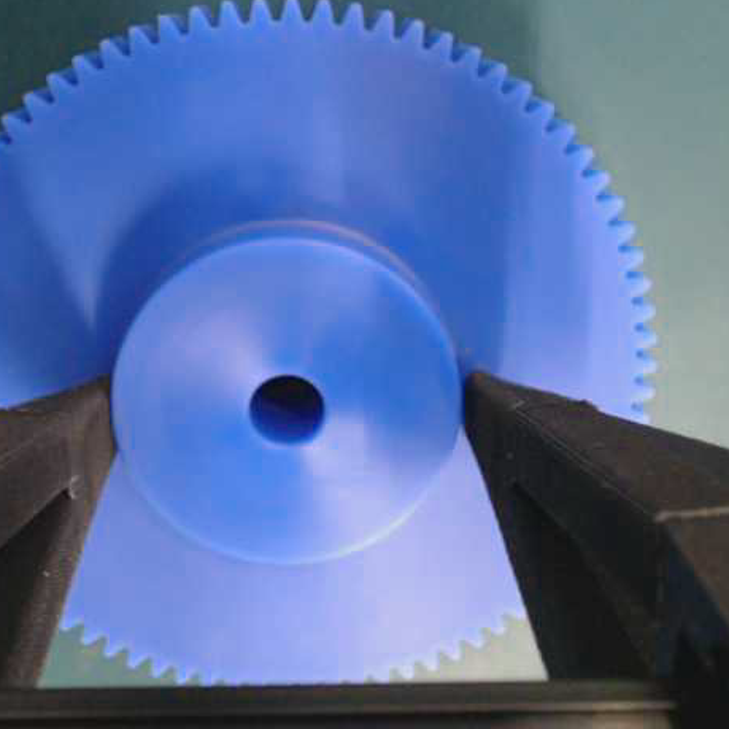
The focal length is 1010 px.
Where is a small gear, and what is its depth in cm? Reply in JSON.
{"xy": [286, 219], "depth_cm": 16.0}
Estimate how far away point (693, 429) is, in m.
0.198
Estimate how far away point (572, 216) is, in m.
0.164
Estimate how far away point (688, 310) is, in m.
0.190
